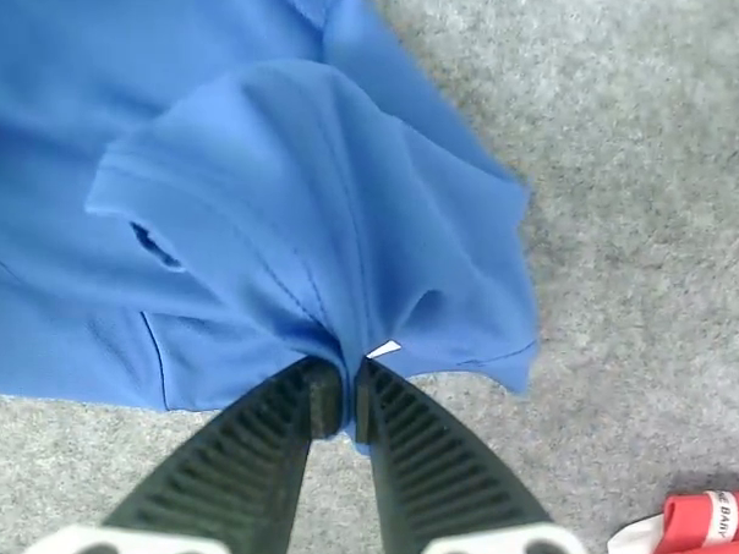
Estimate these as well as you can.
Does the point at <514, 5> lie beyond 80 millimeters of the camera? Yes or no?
yes
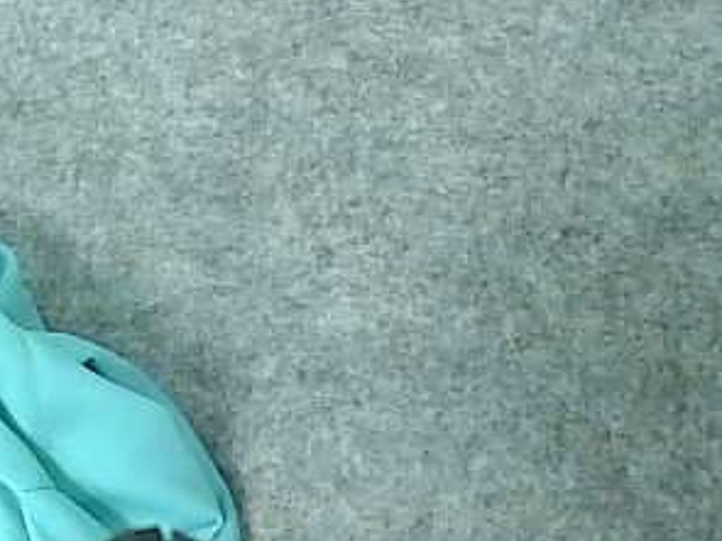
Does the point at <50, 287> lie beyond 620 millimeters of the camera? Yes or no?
no
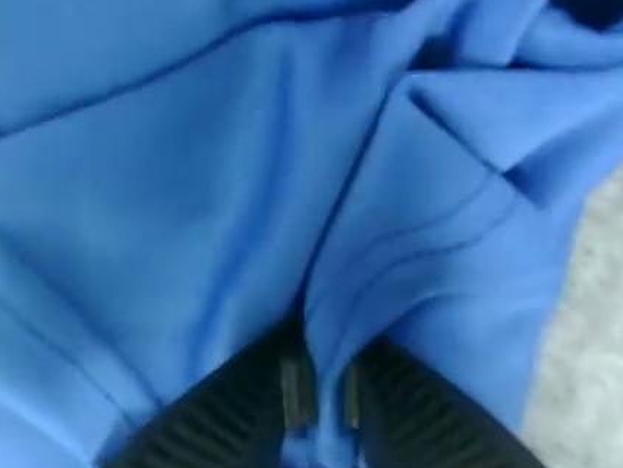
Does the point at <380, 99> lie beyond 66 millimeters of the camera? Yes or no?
yes
